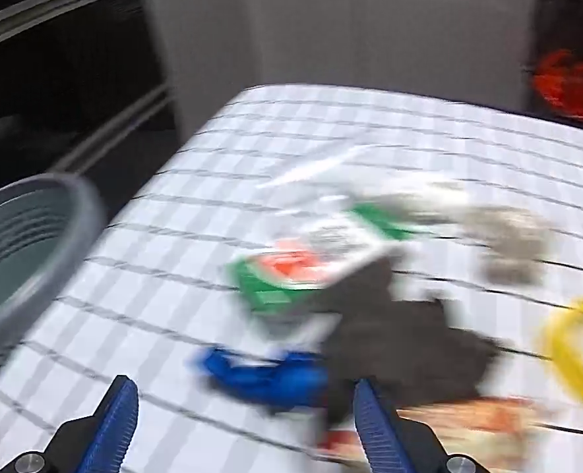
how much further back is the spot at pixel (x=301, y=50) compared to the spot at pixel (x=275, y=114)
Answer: Around 716 mm deeper.
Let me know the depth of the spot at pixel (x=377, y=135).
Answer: Maybe 450 mm.
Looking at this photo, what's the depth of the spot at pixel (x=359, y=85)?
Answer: Depth: 1247 mm.
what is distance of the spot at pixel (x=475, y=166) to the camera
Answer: It's roughly 391 mm from the lens.
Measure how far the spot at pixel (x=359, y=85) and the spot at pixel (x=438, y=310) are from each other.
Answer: Just about 1149 mm.
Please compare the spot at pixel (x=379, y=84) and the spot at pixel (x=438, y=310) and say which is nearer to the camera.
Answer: It looks like the spot at pixel (x=438, y=310) is nearer.
